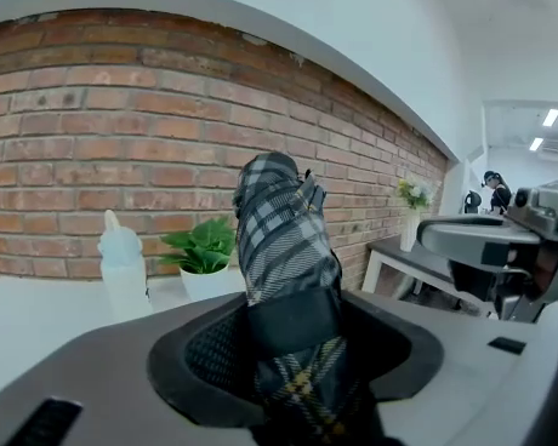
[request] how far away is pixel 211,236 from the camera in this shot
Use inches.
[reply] It's roughly 15.1 inches from the lens.
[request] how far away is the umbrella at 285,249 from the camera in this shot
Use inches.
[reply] It's roughly 4.1 inches from the lens.
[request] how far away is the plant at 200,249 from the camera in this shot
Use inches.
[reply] It's roughly 14.6 inches from the lens.
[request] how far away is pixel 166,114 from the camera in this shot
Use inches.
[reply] It's roughly 14.8 inches from the lens.
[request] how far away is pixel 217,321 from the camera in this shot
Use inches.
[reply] It's roughly 3.2 inches from the lens.
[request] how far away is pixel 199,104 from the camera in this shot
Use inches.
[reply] It's roughly 15.8 inches from the lens.
